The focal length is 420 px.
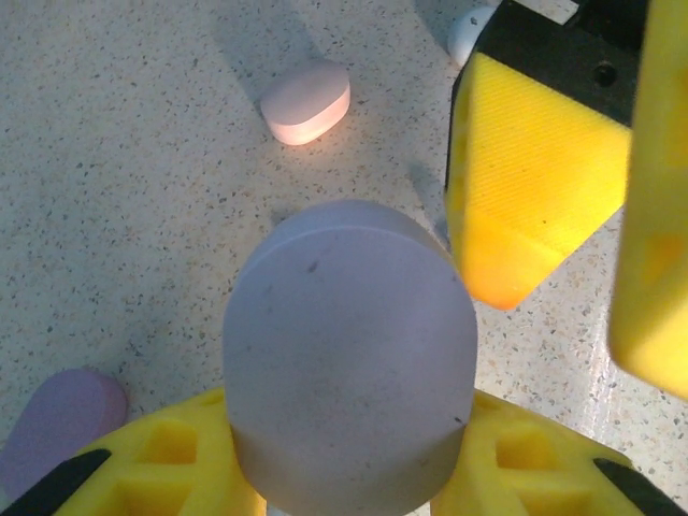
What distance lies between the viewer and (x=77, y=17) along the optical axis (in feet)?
1.084

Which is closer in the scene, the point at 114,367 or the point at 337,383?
the point at 337,383

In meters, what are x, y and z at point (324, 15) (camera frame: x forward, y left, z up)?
(0.311, 0.015, 0.181)

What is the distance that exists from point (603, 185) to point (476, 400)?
0.065 meters

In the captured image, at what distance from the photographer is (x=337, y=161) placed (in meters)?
0.263

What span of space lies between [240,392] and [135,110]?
287 millimetres

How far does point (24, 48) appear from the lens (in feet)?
1.054

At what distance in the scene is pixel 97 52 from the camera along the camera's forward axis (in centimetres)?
31.5

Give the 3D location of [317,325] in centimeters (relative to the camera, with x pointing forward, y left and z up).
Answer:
(6.3, 0.4, -1.0)

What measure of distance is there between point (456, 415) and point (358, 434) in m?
0.016

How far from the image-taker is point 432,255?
2.43 inches

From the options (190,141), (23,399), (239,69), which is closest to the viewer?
(23,399)

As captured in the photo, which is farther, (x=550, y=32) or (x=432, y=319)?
(x=550, y=32)

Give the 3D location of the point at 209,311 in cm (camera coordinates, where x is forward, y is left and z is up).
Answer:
(23.3, 7.5, -3.0)

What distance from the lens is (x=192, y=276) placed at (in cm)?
24.1

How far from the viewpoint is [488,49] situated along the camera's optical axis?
0.103 m

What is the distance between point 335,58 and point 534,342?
226 mm

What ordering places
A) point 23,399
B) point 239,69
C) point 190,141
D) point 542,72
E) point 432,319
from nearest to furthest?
1. point 432,319
2. point 542,72
3. point 23,399
4. point 190,141
5. point 239,69

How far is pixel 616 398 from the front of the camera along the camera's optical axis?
20.1 cm

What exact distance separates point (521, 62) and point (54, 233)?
0.275 metres

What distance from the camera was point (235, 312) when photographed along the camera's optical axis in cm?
6.4

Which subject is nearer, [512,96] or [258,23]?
[512,96]

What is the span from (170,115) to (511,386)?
27.1cm
